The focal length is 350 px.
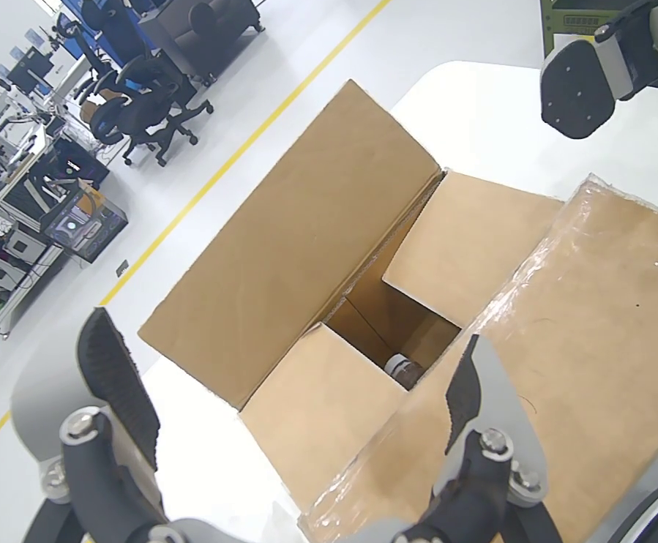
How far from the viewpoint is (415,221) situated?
0.354m

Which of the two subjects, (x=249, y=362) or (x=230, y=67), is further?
(x=230, y=67)

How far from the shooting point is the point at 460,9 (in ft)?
6.711

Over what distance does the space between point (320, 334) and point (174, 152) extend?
302.8 cm

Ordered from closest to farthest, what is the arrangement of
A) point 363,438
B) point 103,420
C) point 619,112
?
point 103,420 < point 363,438 < point 619,112

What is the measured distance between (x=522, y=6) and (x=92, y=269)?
3.094 m

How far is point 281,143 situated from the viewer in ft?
7.103

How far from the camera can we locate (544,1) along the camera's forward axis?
0.914 meters

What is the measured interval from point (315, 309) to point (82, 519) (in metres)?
0.284

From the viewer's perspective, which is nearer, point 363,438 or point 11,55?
point 363,438

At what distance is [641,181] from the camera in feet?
1.425

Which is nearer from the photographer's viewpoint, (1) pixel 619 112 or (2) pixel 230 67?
(1) pixel 619 112

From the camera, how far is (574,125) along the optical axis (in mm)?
241

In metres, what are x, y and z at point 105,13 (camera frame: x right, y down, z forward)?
(-1.646, -1.928, 2.569)

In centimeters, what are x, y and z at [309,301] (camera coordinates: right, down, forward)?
(-1.9, 2.9, 33.6)

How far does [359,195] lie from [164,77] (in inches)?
127.55

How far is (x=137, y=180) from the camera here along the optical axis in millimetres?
2970

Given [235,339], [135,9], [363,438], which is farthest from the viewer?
[135,9]

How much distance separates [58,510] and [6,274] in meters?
3.773

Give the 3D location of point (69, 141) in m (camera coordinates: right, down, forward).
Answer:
(-2.509, -1.282, 3.252)

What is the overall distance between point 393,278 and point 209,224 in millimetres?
1921

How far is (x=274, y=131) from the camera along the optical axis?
2.268m

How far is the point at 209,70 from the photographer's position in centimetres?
320.1
